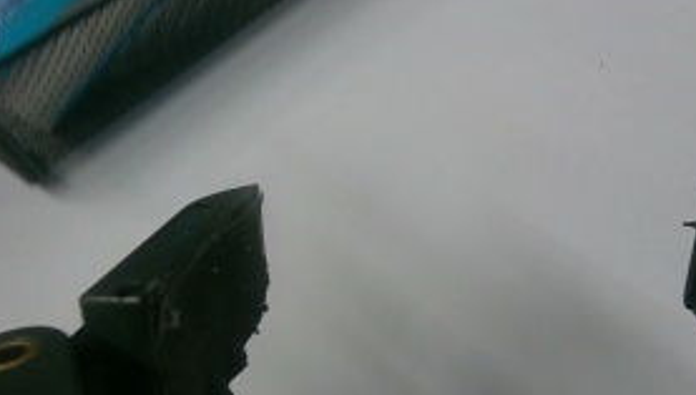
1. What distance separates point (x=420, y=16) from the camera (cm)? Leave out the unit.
28.6
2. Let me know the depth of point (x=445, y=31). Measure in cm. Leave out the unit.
27.7
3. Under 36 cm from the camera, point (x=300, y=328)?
yes
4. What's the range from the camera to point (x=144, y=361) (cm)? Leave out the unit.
6.8
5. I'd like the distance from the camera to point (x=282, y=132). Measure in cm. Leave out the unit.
24.9
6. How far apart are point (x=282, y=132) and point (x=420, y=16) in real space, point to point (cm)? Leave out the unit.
10.2
